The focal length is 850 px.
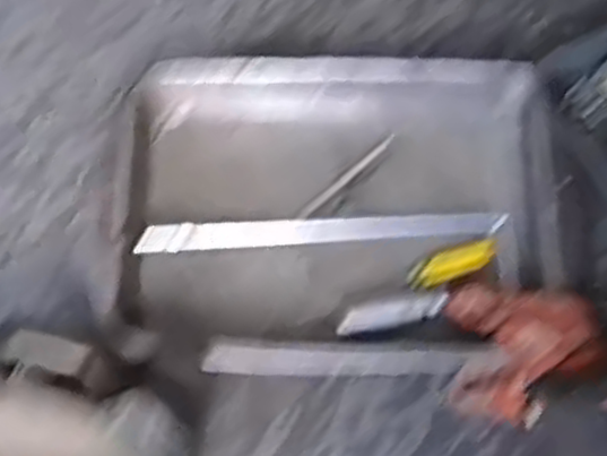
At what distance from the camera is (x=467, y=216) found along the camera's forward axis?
0.676 metres

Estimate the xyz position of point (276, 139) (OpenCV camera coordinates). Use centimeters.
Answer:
(-2.3, -7.4, 70.8)

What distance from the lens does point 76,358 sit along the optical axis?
1.909 feet

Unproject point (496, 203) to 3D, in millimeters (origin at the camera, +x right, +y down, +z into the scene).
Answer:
(154, -20, 677)

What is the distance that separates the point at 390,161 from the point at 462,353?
0.175m

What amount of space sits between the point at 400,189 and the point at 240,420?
0.223 meters

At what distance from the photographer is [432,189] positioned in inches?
27.11

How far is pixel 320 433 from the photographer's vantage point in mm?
622

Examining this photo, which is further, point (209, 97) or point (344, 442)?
point (209, 97)

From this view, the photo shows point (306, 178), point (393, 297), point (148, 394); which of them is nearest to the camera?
point (148, 394)

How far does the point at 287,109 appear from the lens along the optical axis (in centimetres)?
69.9

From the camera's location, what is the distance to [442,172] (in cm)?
68.7

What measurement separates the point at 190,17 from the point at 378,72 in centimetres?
19.6

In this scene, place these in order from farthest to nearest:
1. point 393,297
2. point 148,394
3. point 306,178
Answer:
point 306,178 → point 393,297 → point 148,394

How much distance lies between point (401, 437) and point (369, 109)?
10.20 inches

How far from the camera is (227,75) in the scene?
0.697m

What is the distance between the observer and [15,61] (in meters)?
0.761

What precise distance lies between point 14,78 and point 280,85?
24.8 centimetres

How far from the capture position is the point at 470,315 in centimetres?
63.1

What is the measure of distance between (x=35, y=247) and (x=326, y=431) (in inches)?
10.70

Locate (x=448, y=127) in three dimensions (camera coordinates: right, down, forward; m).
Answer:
(0.116, -0.081, 0.681)

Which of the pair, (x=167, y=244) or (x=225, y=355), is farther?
(x=167, y=244)

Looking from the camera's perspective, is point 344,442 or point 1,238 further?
point 1,238
